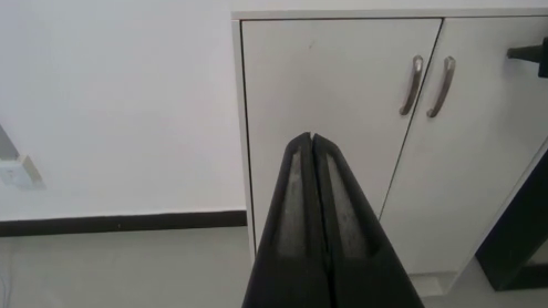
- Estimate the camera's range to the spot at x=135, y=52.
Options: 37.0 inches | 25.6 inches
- 25.6 inches
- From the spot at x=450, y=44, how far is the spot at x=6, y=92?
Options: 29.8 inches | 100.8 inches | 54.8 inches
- 29.8 inches
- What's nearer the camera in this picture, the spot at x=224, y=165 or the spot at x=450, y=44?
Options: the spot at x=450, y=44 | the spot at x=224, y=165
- the spot at x=450, y=44
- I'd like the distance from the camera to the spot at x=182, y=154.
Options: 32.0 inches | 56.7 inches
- 32.0 inches
